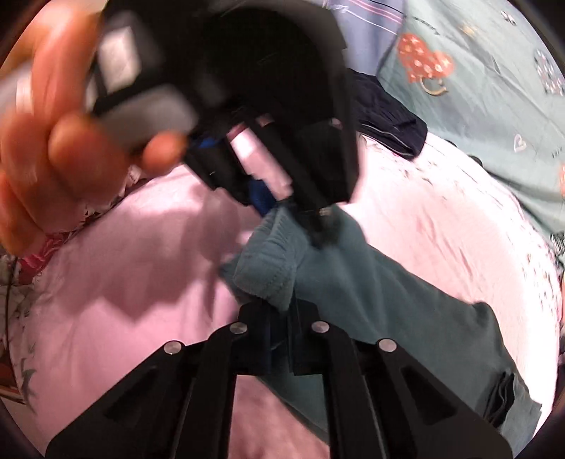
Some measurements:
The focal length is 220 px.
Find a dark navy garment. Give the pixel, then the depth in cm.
(385, 117), 35cm
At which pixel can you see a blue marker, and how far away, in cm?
no blue marker in this image
